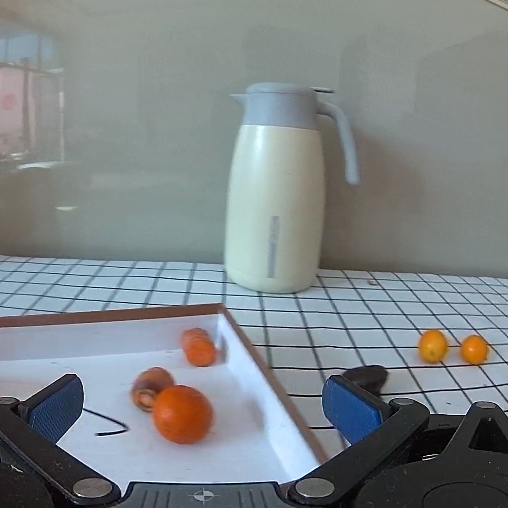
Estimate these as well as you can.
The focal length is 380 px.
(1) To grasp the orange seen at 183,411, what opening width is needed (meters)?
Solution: 0.04 meters
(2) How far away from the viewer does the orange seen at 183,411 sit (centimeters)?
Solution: 24 centimeters
